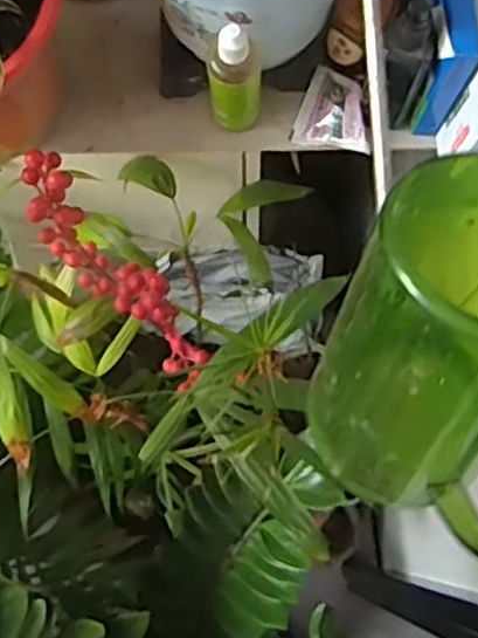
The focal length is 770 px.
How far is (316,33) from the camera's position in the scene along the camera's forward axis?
1.850 ft

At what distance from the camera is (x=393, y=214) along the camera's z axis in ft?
0.981

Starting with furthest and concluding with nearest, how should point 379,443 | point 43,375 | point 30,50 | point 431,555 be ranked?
point 431,555 → point 43,375 → point 30,50 → point 379,443

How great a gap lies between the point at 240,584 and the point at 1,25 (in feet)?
2.213

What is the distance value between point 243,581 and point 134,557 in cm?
12.7

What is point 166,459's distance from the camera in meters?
0.930

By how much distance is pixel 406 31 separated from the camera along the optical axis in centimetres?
49.4

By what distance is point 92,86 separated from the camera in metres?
0.600

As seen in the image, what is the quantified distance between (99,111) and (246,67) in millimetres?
150

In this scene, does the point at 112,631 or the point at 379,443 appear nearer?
the point at 379,443

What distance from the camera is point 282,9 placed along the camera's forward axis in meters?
0.513

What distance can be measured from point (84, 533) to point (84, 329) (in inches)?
10.28

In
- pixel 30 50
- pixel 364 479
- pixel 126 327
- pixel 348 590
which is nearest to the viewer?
pixel 364 479

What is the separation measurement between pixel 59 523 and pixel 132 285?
36.9cm

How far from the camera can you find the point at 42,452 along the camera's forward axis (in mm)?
824

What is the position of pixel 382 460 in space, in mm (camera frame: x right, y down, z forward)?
(67, 65, 371)

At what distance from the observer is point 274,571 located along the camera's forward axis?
88.0 cm

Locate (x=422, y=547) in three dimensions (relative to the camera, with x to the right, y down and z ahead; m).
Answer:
(0.204, 0.252, 0.902)

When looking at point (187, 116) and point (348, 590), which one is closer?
point (187, 116)

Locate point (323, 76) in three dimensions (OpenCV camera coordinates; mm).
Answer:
(66, -190, 594)

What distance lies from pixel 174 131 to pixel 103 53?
0.289 feet

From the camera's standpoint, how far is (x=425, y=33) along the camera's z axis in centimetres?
49.6

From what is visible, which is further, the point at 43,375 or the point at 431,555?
the point at 431,555
